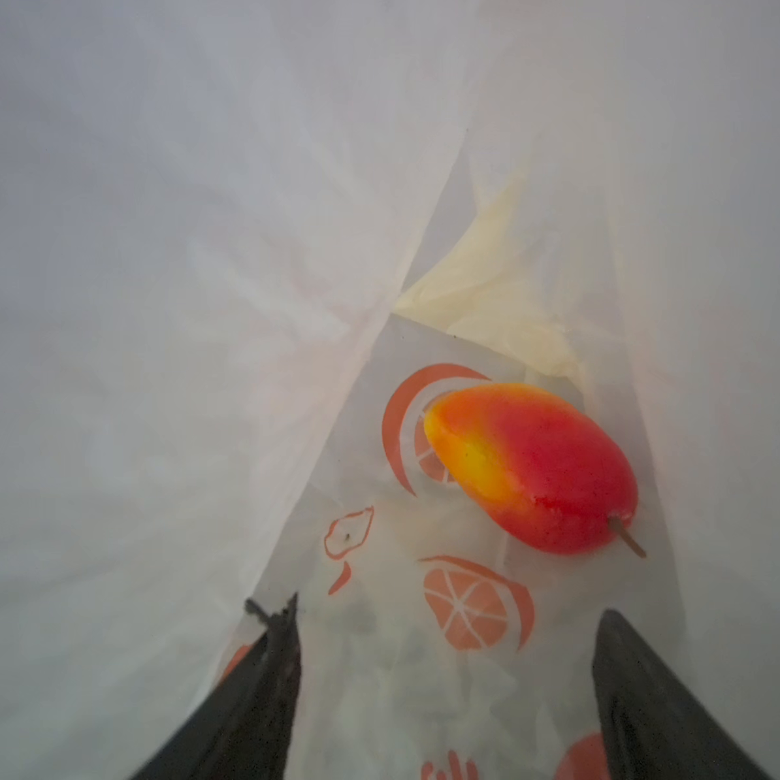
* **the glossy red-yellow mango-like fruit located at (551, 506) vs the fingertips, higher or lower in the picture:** higher
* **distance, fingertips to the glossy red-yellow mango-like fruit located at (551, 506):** 8 cm
